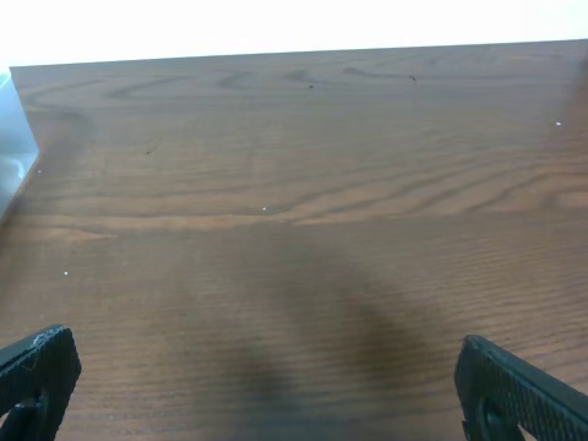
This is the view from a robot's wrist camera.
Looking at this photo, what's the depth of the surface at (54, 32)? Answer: Around 20 inches.
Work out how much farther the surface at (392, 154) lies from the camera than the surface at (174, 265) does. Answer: Around 4 inches.
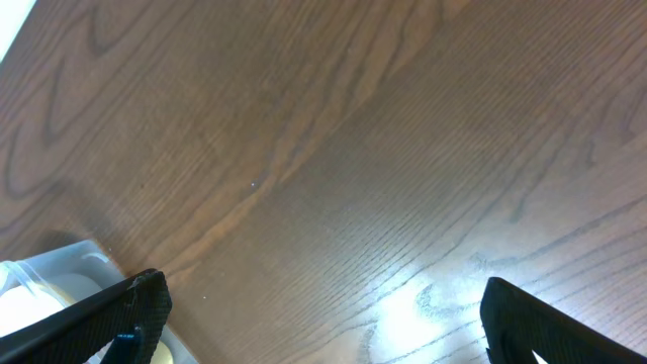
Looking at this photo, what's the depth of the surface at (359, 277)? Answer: Around 14 inches.
